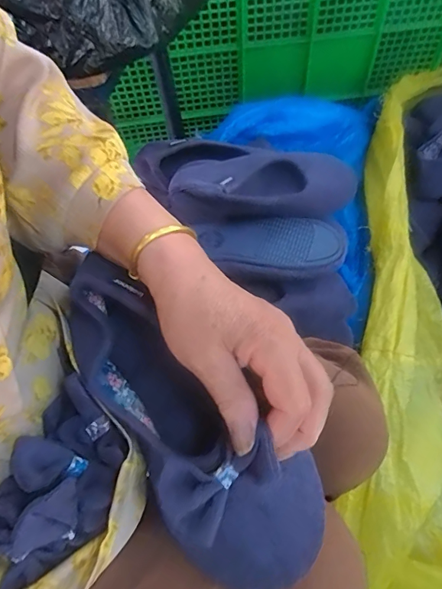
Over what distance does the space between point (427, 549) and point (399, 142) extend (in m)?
0.680

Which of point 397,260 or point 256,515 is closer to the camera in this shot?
point 256,515

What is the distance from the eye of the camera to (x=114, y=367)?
1.043 feet

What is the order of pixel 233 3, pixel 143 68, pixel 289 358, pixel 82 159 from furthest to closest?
pixel 233 3, pixel 143 68, pixel 82 159, pixel 289 358

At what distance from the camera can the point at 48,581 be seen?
255 millimetres

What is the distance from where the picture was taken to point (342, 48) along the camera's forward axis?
88.3cm

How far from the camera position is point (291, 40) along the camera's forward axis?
86.2cm

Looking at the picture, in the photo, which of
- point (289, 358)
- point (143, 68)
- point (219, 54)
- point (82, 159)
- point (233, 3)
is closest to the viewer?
point (289, 358)

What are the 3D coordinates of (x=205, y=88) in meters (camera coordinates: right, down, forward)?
(-0.033, -0.457, 0.931)

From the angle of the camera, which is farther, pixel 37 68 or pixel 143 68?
pixel 143 68

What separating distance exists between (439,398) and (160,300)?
1.892ft

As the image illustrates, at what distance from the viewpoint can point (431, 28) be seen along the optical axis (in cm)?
85.7

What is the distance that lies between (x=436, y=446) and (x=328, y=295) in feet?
0.948

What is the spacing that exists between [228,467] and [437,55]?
39.69 inches

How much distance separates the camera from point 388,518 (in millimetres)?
562

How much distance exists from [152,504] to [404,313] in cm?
49.4

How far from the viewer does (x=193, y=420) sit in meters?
0.299

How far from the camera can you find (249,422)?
0.823 feet

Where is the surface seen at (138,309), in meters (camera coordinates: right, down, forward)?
(-0.056, 0.010, 0.294)

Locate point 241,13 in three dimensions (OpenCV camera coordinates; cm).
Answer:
(3.9, -53.9, 79.8)

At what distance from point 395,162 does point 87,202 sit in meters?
0.634

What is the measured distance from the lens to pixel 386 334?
632mm

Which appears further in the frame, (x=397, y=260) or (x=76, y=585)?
(x=397, y=260)
